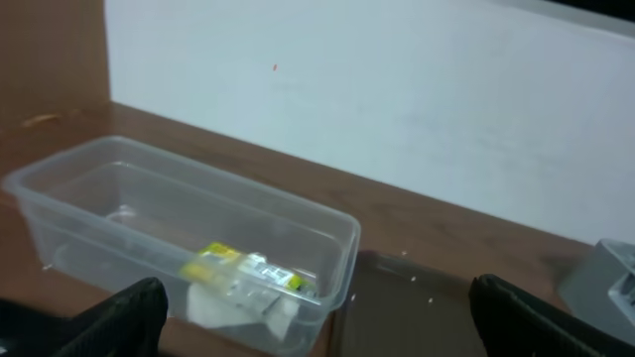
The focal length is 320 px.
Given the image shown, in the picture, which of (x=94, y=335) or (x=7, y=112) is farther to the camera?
(x=7, y=112)

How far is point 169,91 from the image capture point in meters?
0.669

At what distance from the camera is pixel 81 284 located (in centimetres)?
31.7

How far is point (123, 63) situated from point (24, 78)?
18.0 centimetres

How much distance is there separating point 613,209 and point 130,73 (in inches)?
39.10

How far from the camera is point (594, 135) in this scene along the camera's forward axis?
55.3 centimetres

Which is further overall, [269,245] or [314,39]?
[314,39]

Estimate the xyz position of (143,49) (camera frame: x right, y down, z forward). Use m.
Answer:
(-0.353, -0.259, 0.639)

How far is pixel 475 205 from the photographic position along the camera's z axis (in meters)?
0.653

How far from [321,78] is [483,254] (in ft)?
1.362

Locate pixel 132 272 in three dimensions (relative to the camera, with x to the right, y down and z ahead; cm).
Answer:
(-17.3, 8.6, 29.5)

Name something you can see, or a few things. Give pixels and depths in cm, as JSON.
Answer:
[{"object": "white wall", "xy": [398, 99], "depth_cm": 59.0}]

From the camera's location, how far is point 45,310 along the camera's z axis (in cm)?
28.6

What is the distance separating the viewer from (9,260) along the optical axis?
12.63 inches

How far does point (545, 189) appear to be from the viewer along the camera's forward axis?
611 mm

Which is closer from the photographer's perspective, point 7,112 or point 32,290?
point 32,290

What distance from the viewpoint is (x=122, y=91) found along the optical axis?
689 mm

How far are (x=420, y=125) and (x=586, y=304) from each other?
0.365 meters
